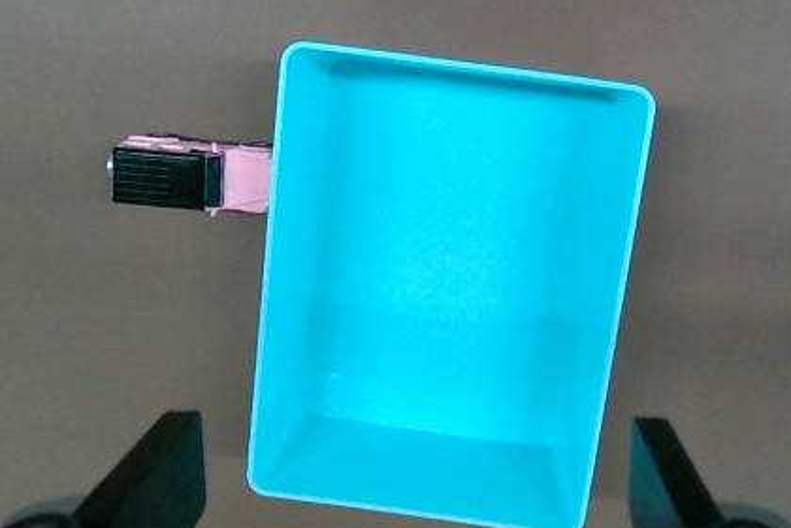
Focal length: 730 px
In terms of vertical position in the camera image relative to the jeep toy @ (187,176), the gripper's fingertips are further down.
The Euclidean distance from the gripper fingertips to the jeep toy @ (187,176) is 424 millimeters.
